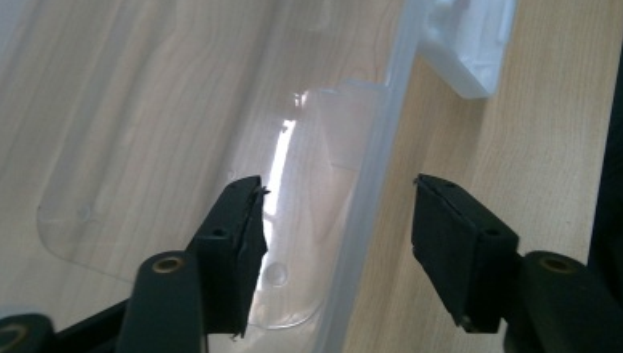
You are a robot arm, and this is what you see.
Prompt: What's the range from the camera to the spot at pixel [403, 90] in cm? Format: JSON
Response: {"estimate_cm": 19.5}

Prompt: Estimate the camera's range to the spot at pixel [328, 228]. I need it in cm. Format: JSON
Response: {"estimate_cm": 18.5}

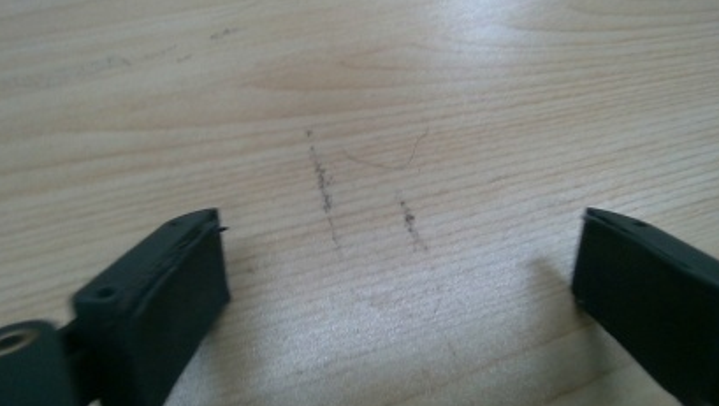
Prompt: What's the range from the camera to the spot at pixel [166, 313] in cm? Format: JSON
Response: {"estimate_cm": 6.4}

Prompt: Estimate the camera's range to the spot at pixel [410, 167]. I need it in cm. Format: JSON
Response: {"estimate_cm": 11.6}

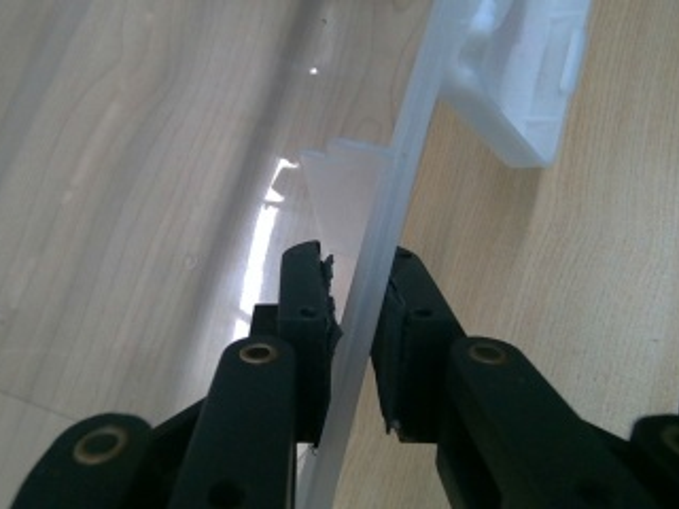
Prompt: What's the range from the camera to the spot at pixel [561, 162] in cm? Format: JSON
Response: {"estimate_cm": 18.7}

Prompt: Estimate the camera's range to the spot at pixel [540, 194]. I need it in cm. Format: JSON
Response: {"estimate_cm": 18.4}

